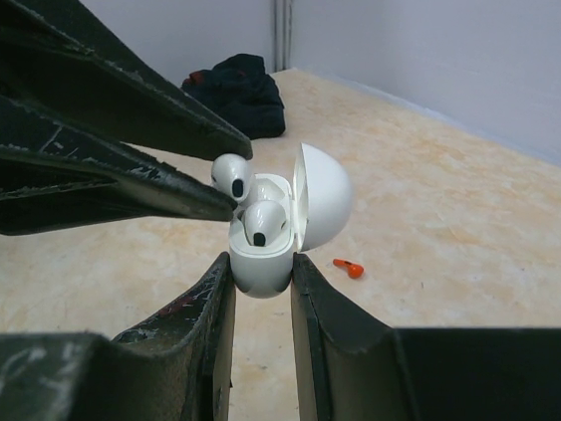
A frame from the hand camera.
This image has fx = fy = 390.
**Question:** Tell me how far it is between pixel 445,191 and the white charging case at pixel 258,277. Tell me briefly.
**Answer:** roughly 0.448 metres

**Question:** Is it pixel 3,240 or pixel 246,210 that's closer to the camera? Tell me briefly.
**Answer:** Should be pixel 246,210.

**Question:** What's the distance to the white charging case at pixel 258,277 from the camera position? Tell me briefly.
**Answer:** 0.118 metres, roughly.

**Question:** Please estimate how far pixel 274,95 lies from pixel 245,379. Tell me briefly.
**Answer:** Roughly 0.514 metres.

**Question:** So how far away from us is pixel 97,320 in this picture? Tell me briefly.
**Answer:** Roughly 0.347 metres from the viewpoint.

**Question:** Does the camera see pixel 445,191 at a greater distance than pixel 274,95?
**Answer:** no

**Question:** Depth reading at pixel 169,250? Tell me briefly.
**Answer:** 0.419 metres from the camera.

